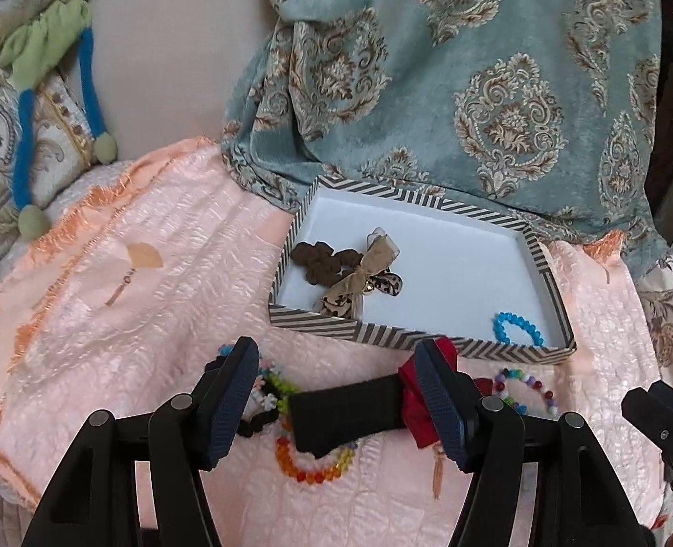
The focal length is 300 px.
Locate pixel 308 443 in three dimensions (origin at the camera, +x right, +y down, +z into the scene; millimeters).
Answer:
(-20, 119, 188)

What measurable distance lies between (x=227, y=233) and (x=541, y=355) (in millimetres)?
373

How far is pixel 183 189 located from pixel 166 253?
0.433 ft

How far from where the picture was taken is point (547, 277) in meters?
0.328

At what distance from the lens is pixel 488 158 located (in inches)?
16.63

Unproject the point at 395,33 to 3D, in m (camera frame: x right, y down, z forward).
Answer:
(0.088, -0.353, 0.335)

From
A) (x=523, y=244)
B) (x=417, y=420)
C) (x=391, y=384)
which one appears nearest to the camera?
(x=417, y=420)

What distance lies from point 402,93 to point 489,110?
0.146 m

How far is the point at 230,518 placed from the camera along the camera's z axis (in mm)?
151

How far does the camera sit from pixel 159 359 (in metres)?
0.212

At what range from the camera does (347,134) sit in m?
0.449

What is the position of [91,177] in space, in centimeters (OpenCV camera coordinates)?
(-53.6, -20.9, 47.4)

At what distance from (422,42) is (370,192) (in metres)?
0.254

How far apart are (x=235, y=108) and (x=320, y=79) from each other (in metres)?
0.141

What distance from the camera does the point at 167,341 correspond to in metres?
0.224

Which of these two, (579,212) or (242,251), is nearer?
(242,251)

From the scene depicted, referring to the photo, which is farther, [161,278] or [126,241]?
[126,241]

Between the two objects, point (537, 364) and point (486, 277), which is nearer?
point (537, 364)

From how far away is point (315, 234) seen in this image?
0.370 m

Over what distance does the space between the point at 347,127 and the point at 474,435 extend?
0.467 metres

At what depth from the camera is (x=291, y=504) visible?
0.165m

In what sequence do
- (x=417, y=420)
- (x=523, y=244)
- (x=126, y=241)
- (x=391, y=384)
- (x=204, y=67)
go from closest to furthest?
(x=417, y=420) < (x=391, y=384) < (x=126, y=241) < (x=523, y=244) < (x=204, y=67)

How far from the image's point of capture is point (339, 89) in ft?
1.383
